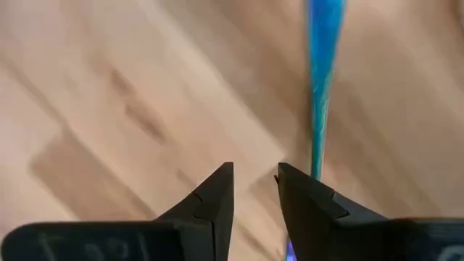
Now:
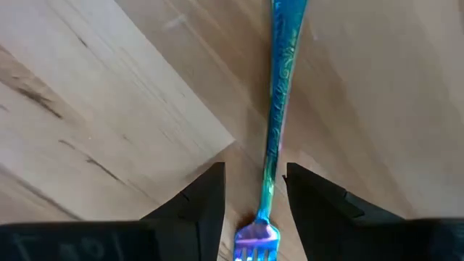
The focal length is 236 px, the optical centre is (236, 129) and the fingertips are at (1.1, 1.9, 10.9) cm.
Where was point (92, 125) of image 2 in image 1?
[184, 145]
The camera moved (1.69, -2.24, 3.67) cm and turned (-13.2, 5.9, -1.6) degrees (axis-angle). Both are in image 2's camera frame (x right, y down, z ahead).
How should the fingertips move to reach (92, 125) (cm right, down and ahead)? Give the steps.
Same point in image 1: (184, 145)
Lens distortion: small
With the camera's turn undone = (184, 145) rotated by (13.2, -5.9, 1.6) degrees = (157, 88)
Disparity in x = 157 − 92 = 65 px
Pixels from centre = 157 − 236 = -79 px
Depth = (focal length × move right − pixels from centre × move ahead) / disparity = (236 × 1.69 − (-79) × 3.67) / 65 = (398.84 − (-289.93)) / 65 = 688.77 / 65 = 10.6 cm
Right of the camera = (x − centre x) × depth / focal length = (92 − 236) × 10.6 / 236 = -6.5 cm
Down from the camera = (y − centre y) × depth / focal length = (125 − 129) × 10.6 / 236 = -0.2 cm
Offset = (right, down, depth) − fingertips = (-6.5, -0.2, 10.6) − (1.1, 1.9, 10.9) = (-7.6, -2.1, -0.3) cm
Is that point where the fingertips would close? no
